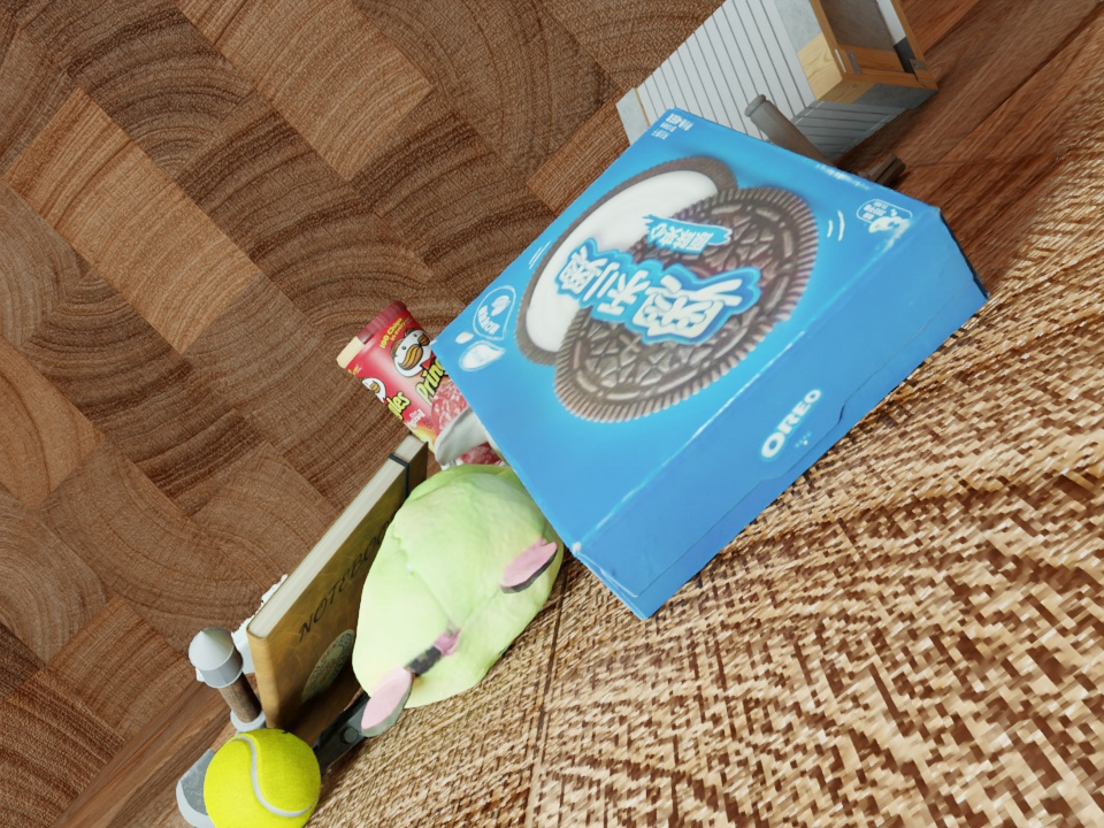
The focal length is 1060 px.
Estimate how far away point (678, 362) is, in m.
0.486
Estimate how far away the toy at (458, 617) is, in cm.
60.3
